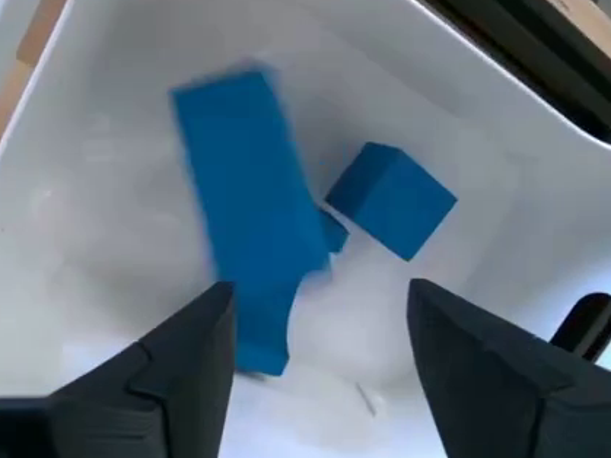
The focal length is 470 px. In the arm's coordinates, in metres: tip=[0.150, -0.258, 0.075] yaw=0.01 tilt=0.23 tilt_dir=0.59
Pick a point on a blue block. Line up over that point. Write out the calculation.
Blue block: pixel (387, 194)
Going straight down, the gripper lands at: (284, 240)
Error right in the picture ≈ 0.037 m
Error up in the picture ≈ 0.014 m
Picture right, in the arm's axes = (cos(yaw), sin(yaw)) = (cos(0.01), sin(0.01)) = (1.000, 0.010)
Picture up, in the arm's axes = (-sin(yaw), cos(yaw)) = (-0.010, 1.000)
Move = error right · picture right + error up · picture up = 0.037 · (1.000, 0.010) + 0.014 · (-0.010, 1.000) = (0.037, 0.014) m
Goal = tip + move = (0.150, -0.258) + (0.037, 0.014) = (0.187, -0.244) m
Distance to move = √(0.037² + 0.014²) = 0.040 m
Lined up before the move (within 0.02 m)? 0.040 ≥ 0.02, so no
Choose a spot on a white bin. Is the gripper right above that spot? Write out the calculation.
White bin: pixel (41, 261)
Going straight down, the gripper lands at: (284, 240)
Error right in the picture ≈ -0.087 m
Error up in the picture ≈ -0.014 m
Picture right, in the arm's axes = (cos(yaw), sin(yaw)) = (cos(0.01), sin(0.01)) = (1.000, 0.010)
Picture up, in the arm's axes = (-sin(yaw), cos(yaw)) = (-0.010, 1.000)
Move = error right · picture right + error up · picture up = -0.087 · (1.000, 0.010) + (-0.014) · (-0.010, 1.000) = (-0.087, -0.015) m
Goal = tip + move = (0.150, -0.258) + (-0.087, -0.015) = (0.063, -0.273) m
Distance to move = √((-0.087)² + (-0.015)²) = 0.088 m
Lined up (within 0.02 m)? 0.088 ≥ 0.02, so no
